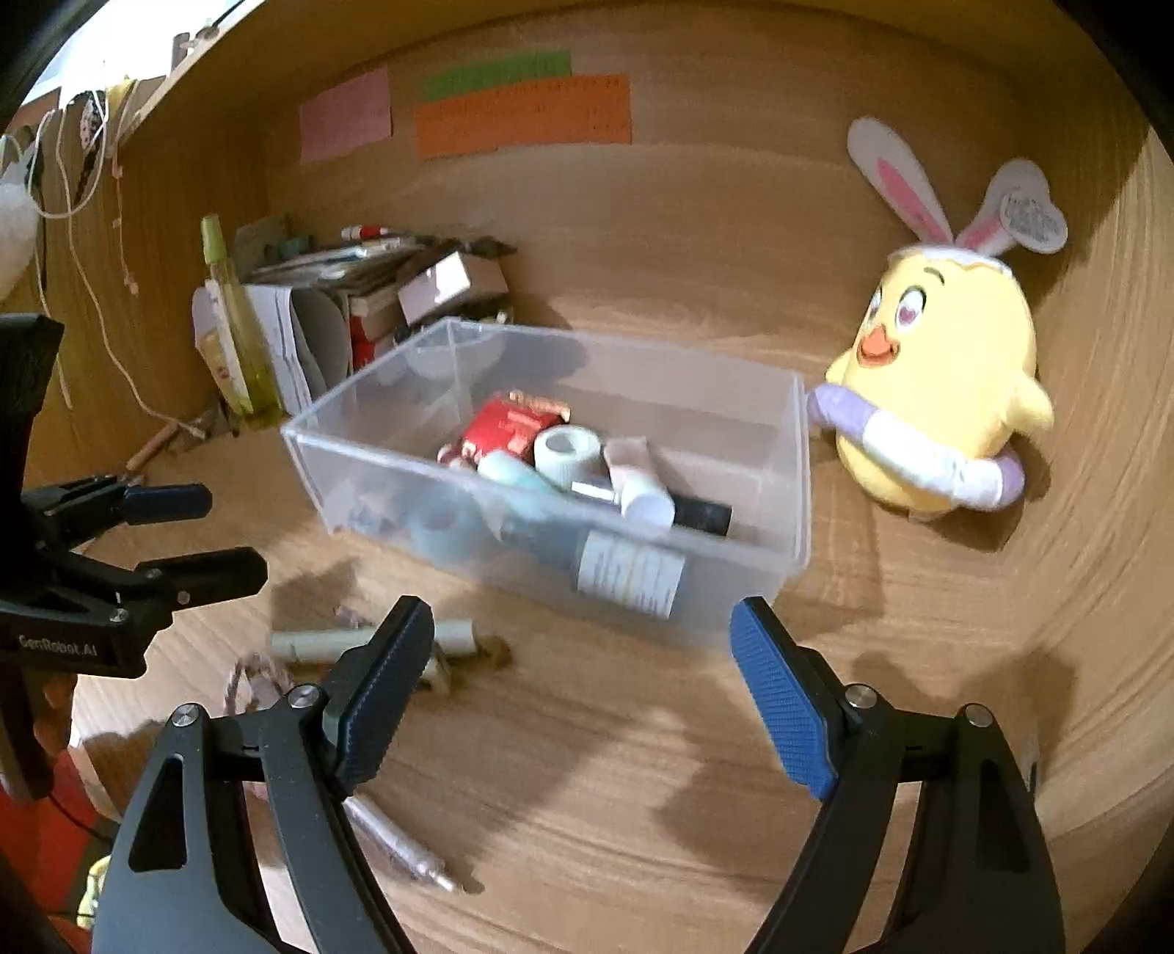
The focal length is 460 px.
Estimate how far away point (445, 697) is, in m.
0.18
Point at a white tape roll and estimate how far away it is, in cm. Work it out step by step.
Position in the image: (564, 452)
Endpoints: (534, 457), (600, 457)
Apparent size = 600 − 534 = 66 px
Real size ≈ 3.9 cm
Distance from the camera = focal length × real size / apparent size = 460 × 3.9 / 66 = 27.2 cm
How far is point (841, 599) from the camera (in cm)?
20.8
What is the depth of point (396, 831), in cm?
12.1
